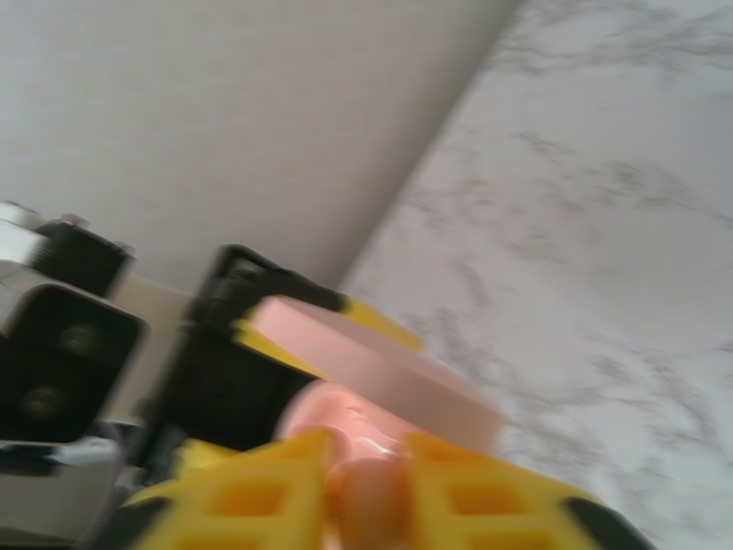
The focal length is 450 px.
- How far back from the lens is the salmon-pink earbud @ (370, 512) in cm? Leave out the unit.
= 6.9
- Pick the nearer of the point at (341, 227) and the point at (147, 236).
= point at (147, 236)
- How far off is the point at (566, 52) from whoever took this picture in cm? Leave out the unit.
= 53.1
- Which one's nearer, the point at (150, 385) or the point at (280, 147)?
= point at (150, 385)
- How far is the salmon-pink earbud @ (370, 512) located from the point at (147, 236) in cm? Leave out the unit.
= 64.0
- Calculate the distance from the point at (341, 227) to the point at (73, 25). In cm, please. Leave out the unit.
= 42.6
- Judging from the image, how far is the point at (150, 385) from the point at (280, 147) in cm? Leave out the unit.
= 53.1
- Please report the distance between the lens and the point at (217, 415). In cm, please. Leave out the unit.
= 16.3
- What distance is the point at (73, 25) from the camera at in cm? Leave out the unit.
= 48.8
